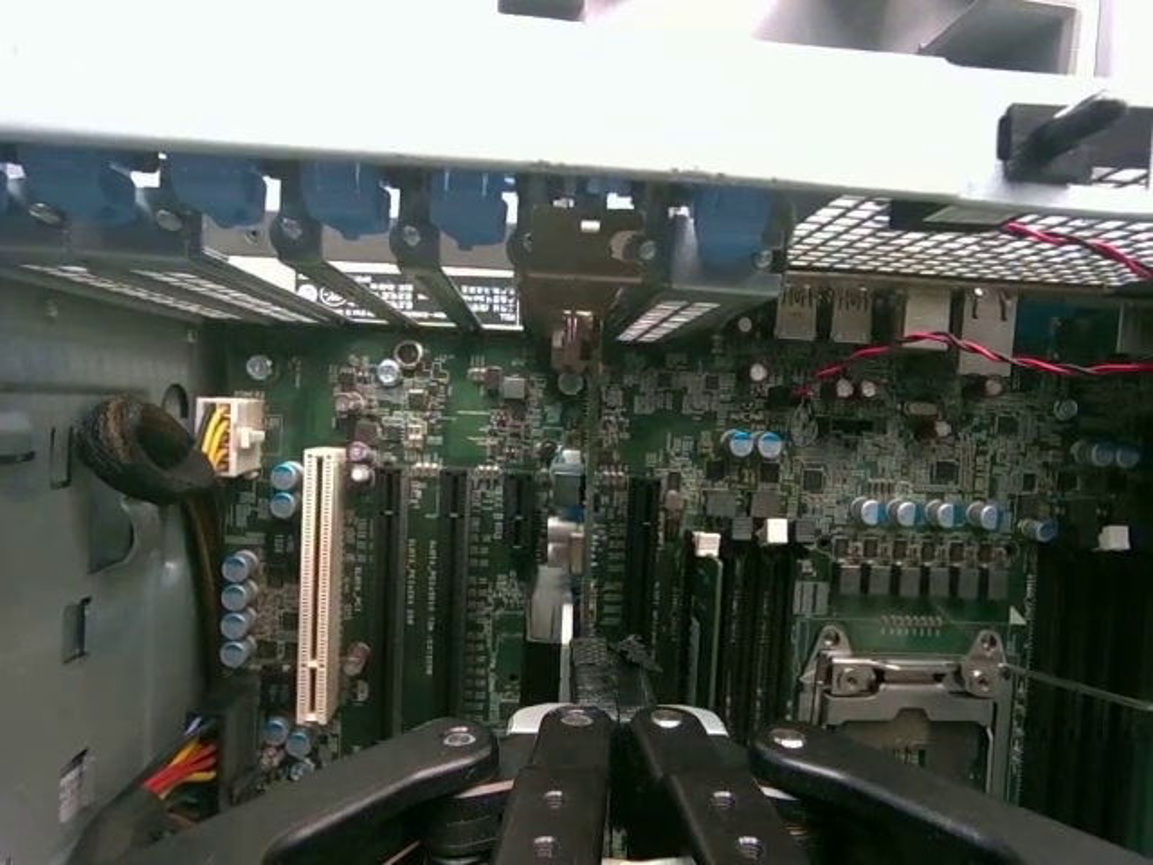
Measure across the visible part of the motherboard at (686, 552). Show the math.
Actual size ≈ 27.3 cm
Endpoints: (227, 544), (1036, 559)
Apparent size = sqrt((1036 - 227)^2 + (559 - 544)^2) = 809 px
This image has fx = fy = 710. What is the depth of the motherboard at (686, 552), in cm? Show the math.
Distance from the camera = focal length * actual size / apparent size = 710 * 27.3 / 809 = 24.0 cm
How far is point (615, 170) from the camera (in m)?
0.083
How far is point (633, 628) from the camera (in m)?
0.235
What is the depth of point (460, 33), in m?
0.080
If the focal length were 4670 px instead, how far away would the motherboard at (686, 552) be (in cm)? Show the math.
Distance from the camera = focal length * actual size / apparent size = 4670 * 27.3 / 809 = 157.6 cm
